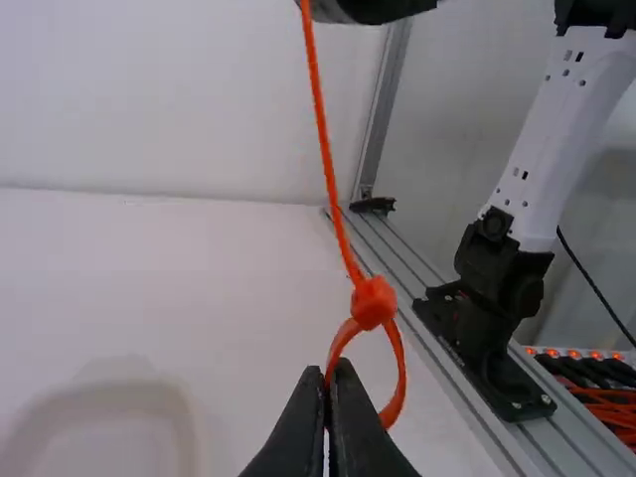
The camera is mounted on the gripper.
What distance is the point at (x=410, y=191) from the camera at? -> about 96.7 centimetres
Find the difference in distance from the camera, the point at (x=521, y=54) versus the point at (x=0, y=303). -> about 41.9 centimetres
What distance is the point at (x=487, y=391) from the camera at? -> about 41.3 centimetres
